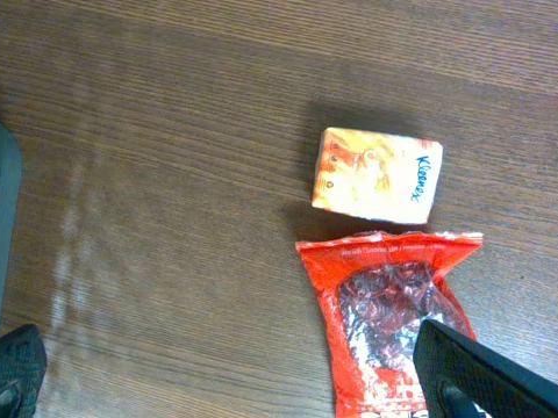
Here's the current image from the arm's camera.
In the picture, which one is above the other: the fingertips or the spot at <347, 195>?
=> The spot at <347, 195>
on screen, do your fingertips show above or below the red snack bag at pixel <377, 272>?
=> Below
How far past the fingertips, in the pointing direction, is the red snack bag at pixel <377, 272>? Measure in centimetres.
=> 13.1 cm
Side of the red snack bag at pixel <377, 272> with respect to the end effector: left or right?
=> Right
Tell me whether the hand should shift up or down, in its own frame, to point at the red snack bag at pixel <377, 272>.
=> Down
